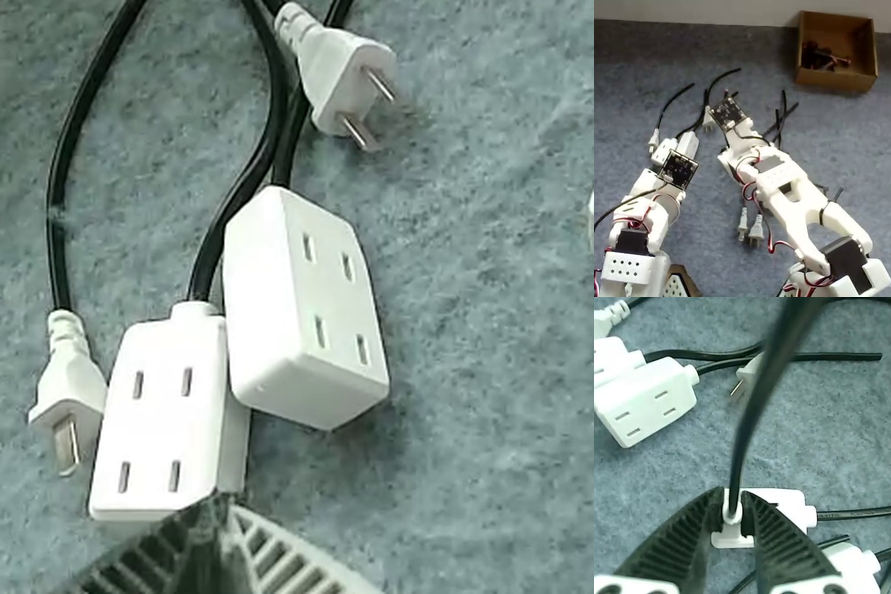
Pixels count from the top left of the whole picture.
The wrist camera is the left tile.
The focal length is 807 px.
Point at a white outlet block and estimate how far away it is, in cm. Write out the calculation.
Position in the image: (160, 431)
Opposite edges: (106, 405), (248, 421)
Size in pixels = sqrt((248 - 106)^2 + (421 - 405)^2) = 143 px
Physical size: about 3.2 cm
Distance from the camera = focal length * physical size / size in pixels = 807 * 3.2 / 143 = 18.1 cm
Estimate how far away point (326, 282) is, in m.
0.17
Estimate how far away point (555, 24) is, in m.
0.20
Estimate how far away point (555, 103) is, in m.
0.19
